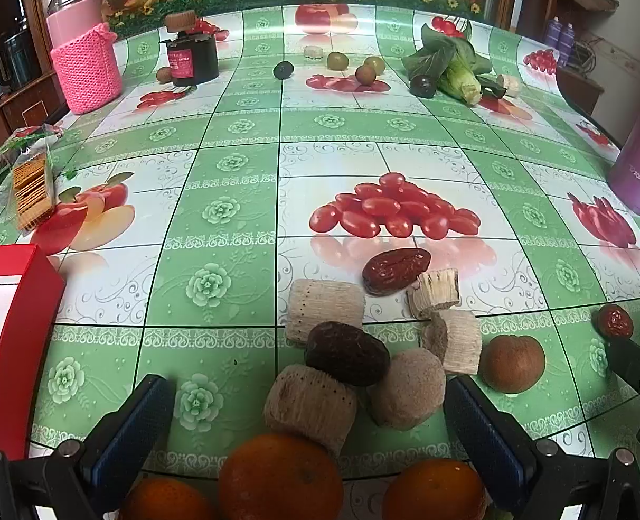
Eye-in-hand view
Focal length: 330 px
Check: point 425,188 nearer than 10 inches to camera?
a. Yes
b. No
a.
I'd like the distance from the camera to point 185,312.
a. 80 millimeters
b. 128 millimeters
b.
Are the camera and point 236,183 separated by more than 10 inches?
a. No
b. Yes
a.
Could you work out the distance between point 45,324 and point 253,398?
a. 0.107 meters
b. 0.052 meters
a.
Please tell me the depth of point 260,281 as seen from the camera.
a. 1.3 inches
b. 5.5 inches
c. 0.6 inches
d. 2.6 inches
b.
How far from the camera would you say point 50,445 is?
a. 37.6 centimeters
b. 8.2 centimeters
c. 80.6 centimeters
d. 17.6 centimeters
b.
